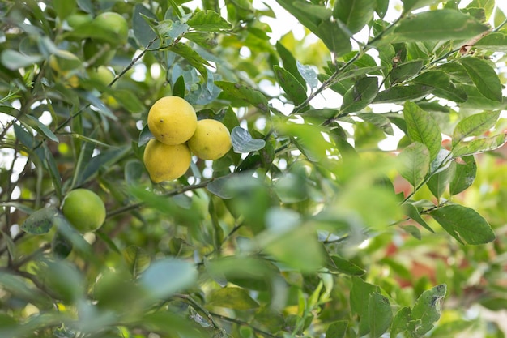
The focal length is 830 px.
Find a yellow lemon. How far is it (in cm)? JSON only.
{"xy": [172, 120], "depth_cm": 99.8}
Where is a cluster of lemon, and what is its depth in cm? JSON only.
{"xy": [181, 139], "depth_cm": 102.7}
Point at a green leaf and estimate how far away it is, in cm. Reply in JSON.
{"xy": [437, 27], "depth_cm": 88.2}
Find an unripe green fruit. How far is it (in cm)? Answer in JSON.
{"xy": [83, 210], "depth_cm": 112.4}
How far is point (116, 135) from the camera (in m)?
1.455
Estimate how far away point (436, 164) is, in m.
1.040
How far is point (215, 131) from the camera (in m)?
1.039
